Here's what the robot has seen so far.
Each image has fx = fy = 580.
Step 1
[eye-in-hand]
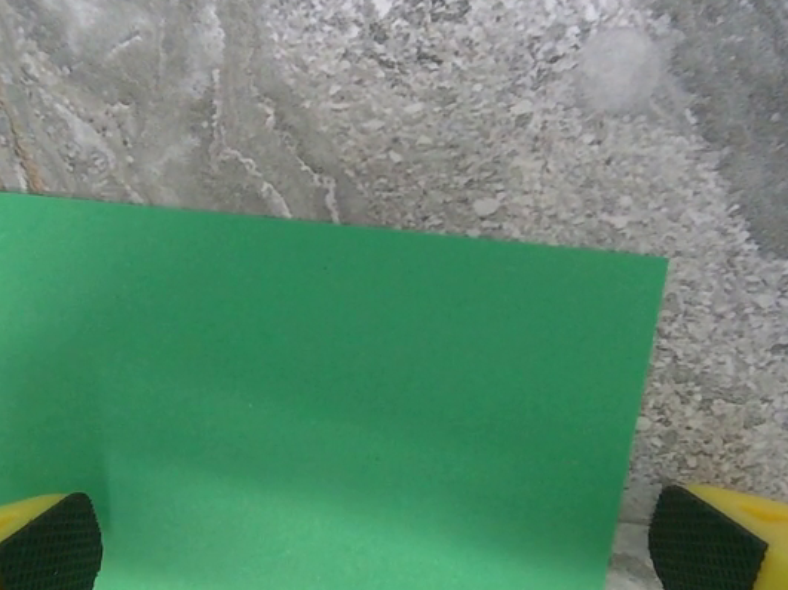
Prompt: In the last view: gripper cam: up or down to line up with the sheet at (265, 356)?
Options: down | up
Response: up

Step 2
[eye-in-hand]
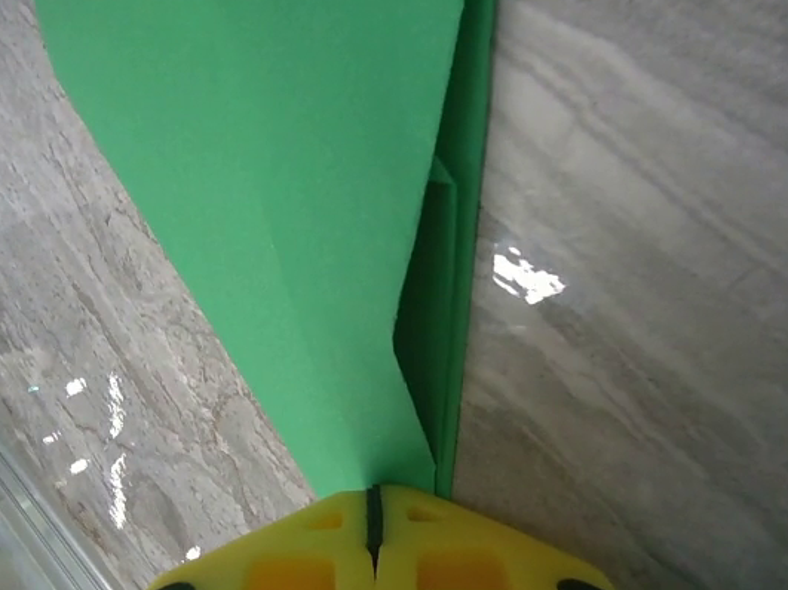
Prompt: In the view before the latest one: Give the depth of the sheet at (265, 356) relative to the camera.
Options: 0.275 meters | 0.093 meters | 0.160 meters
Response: 0.093 meters

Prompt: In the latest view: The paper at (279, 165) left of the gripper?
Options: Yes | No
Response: Yes

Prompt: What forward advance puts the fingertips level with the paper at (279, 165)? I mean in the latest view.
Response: 0.012 meters

